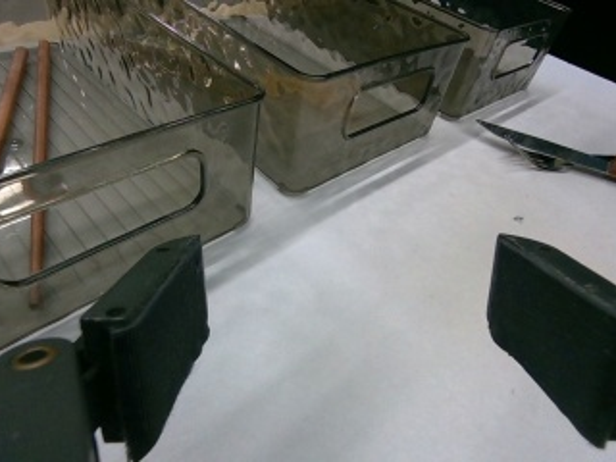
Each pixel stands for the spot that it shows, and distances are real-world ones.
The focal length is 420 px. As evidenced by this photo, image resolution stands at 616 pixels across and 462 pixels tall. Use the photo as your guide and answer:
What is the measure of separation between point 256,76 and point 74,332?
150mm

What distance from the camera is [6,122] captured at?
0.251 metres

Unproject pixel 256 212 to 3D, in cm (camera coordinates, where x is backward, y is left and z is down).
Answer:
(-23.9, 2.9, -1.0)

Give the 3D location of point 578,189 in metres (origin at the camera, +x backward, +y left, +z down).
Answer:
(-0.309, -0.204, -0.031)

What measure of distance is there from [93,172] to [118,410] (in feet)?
0.321

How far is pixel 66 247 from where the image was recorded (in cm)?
19.9

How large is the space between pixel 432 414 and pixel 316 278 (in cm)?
8.1

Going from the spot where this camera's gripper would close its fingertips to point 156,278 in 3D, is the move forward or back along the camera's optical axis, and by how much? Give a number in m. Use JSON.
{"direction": "back", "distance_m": 0.035}

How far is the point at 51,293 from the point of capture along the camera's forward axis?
161 millimetres

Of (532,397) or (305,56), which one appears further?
(305,56)

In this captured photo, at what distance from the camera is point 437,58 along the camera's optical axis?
0.264m

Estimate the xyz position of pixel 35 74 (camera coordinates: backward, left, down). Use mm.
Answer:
(-305, 198, -114)

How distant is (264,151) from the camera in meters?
0.250

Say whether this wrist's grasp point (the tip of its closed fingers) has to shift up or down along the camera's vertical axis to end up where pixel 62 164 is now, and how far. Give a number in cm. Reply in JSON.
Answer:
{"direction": "up", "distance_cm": 2.8}

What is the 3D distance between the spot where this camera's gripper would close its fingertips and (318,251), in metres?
0.113

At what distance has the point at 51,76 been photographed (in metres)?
0.304

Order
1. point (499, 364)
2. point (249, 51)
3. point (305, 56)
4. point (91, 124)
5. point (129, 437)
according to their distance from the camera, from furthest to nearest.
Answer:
point (305, 56) > point (91, 124) > point (249, 51) > point (499, 364) > point (129, 437)

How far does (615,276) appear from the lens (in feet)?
0.809

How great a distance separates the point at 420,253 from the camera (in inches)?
9.31

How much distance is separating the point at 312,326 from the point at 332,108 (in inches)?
4.45

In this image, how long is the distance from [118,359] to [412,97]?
293 mm

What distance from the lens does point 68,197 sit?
5.55 inches

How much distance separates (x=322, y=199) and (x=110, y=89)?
178mm

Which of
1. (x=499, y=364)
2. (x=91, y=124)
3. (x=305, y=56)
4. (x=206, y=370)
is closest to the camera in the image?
(x=206, y=370)

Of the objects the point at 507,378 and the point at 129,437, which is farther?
the point at 507,378

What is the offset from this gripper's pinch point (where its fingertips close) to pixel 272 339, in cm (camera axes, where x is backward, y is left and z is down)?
(-7.1, 2.7, 4.0)

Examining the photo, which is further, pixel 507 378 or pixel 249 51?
pixel 249 51
